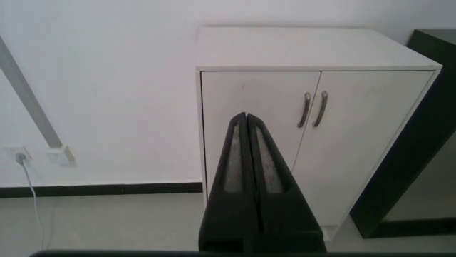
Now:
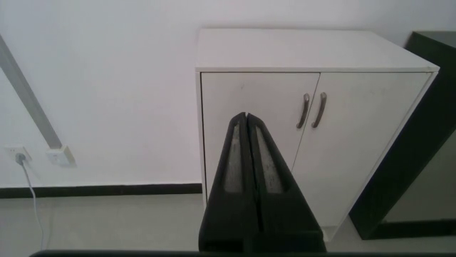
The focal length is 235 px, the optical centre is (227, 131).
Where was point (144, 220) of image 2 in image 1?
[144, 219]
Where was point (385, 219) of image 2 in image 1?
[386, 218]
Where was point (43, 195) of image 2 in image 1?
[43, 194]
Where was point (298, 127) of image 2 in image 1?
[299, 126]
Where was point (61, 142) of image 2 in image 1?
[61, 142]
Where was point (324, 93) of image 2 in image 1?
[325, 92]
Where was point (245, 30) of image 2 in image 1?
[245, 28]
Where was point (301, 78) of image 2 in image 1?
[302, 77]
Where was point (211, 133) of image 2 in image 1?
[211, 132]
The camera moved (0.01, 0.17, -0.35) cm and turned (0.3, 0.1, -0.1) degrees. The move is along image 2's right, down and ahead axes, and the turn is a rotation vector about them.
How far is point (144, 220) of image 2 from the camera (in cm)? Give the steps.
Match in image 1: (144, 219)
Lens distortion: small
Corrected for the turn = (144, 219) rotated by (-0.3, -0.1, 0.1) degrees = (143, 220)
Shift in x = 143 - 144 = -1 px, too small to triangulate
Depth by eye ≈ 110.6 cm
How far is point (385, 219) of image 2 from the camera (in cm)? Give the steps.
Match in image 1: (386, 218)
Lens distortion: small
Corrected for the turn = (386, 218) rotated by (-0.3, -0.1, 0.1) degrees = (386, 220)
Shift in x = 386 - 385 = 1 px, too small to triangulate
Depth by eye ≈ 95.1 cm
